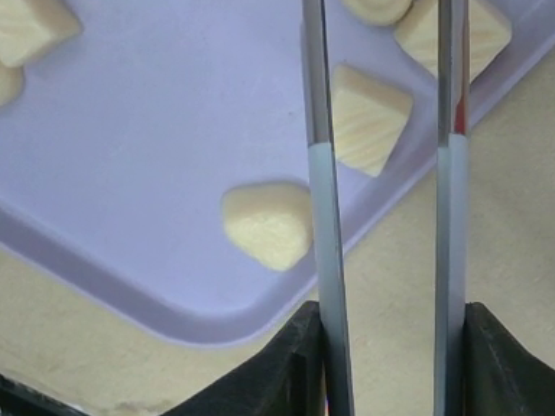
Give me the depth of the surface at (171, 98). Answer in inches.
approx. 8 inches
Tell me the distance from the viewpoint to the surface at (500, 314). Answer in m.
approx. 0.24 metres
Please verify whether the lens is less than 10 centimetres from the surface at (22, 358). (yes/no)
no
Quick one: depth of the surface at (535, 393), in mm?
approx. 82 millimetres
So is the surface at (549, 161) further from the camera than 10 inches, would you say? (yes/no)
no
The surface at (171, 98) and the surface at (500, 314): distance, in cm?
approx. 14 centimetres
